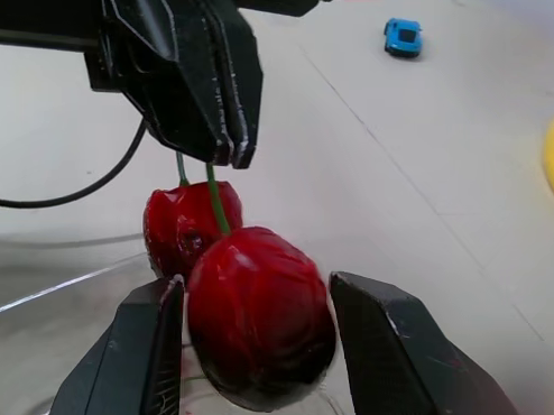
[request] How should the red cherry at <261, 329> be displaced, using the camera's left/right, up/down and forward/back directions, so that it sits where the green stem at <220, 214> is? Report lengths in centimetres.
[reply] 0.7 cm to the left / 2.2 cm up / 3.2 cm forward
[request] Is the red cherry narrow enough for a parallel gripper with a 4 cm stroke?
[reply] yes
